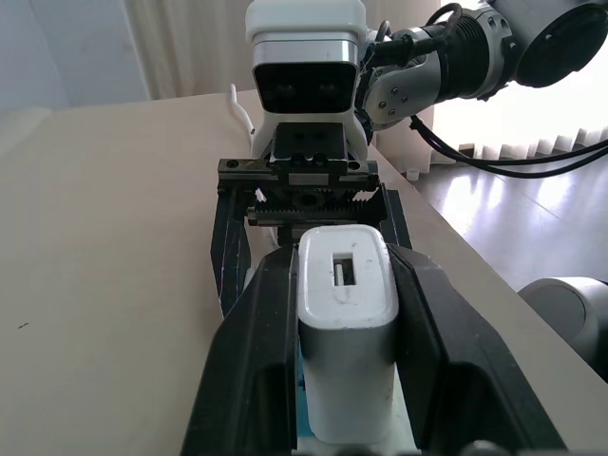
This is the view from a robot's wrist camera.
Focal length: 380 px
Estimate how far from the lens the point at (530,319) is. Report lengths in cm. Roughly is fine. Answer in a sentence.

The point at (530,319) has a depth from the camera of 18 centimetres.

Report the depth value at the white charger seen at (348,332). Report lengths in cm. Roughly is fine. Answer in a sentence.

The depth at the white charger seen at (348,332) is 7 centimetres.

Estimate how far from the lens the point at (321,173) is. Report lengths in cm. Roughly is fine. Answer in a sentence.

In this image, the depth of the point at (321,173) is roughly 17 centimetres.

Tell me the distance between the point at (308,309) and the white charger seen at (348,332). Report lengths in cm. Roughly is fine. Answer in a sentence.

A string stretched from the point at (308,309) to the white charger seen at (348,332) would measure 1 centimetre.

